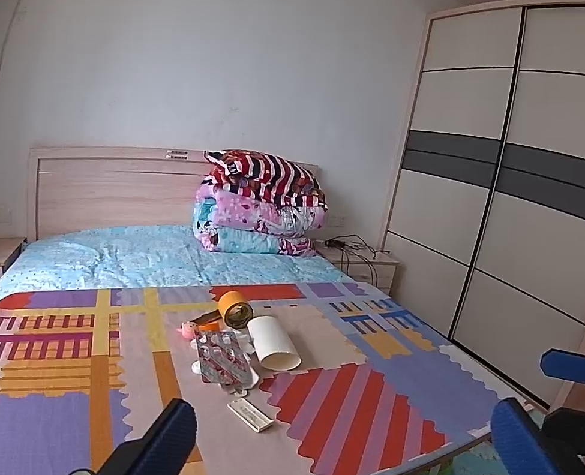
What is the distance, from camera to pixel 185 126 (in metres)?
2.03

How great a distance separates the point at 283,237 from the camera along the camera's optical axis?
1959 mm

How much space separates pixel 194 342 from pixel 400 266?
84.91 inches

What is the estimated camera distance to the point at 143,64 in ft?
6.02

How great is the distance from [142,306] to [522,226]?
1889mm

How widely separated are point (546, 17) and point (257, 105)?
1.88 meters

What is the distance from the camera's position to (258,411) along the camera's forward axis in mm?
380

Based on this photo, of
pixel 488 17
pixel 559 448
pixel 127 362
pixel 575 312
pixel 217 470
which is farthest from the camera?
pixel 488 17

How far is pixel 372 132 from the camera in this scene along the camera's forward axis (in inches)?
99.00

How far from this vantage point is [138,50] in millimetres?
1801

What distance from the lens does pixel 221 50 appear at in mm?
1990

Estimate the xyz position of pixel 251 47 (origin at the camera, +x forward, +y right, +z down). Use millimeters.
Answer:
(2051, -286, -1176)

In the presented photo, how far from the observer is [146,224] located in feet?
6.80

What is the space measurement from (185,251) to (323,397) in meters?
1.43

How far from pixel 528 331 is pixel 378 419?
1695 millimetres

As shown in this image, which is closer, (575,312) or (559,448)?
(559,448)

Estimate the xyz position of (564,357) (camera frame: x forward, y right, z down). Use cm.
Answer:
(17.6, 17.0, 7.0)

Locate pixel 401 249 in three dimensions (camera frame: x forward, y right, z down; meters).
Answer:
(2.573, 0.782, 0.075)

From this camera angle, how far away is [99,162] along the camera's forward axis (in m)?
1.86

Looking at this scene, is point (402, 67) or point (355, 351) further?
point (402, 67)

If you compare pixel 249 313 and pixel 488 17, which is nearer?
pixel 249 313

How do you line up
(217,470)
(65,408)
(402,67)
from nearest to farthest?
1. (217,470)
2. (65,408)
3. (402,67)

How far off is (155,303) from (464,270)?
76.40 inches
